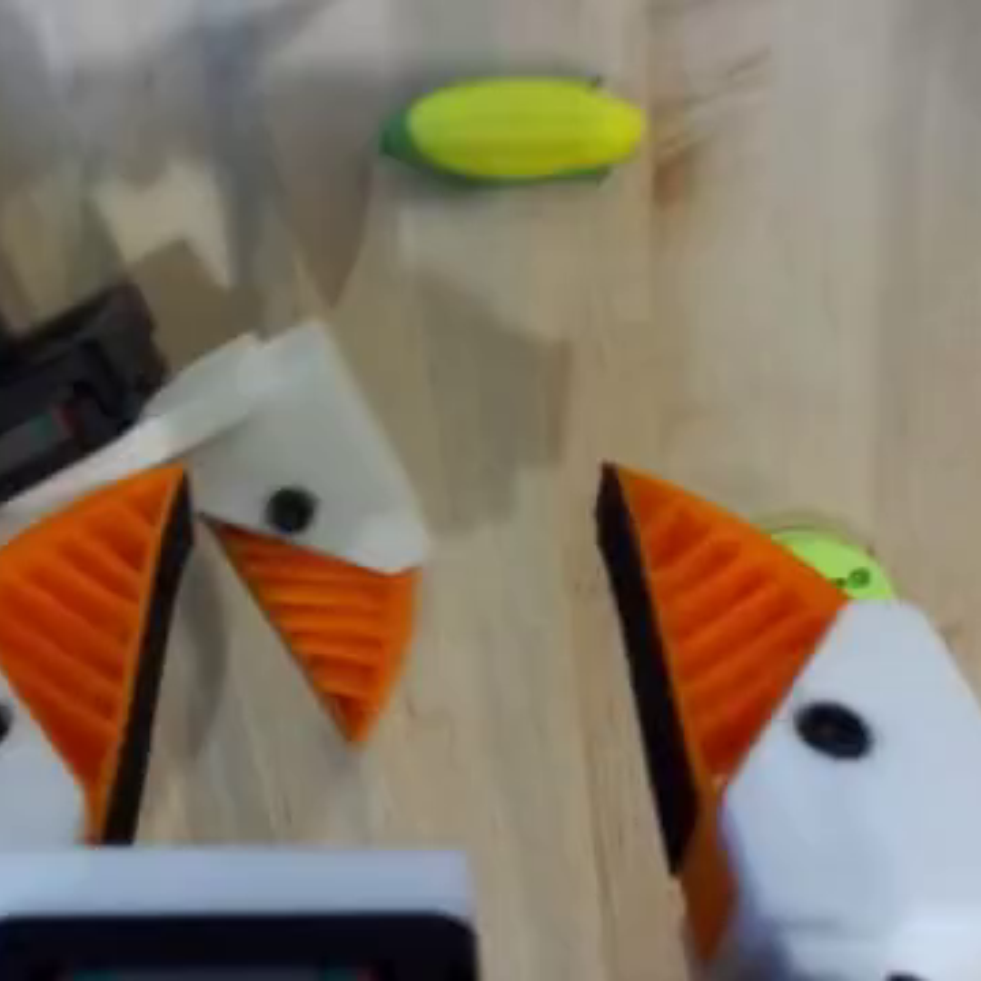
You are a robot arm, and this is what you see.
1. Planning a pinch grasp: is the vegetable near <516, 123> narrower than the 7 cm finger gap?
Yes.
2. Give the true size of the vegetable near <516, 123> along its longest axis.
I'd guess 8.9 cm.
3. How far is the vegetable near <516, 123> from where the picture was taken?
The depth is 33.0 cm.
